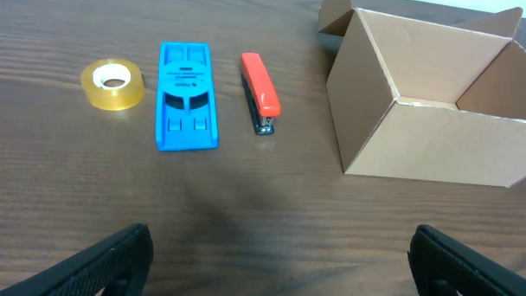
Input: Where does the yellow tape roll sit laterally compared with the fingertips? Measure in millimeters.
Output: left by 150
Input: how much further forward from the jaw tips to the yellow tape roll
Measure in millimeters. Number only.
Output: 177
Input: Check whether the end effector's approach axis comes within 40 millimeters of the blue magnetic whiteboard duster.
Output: no
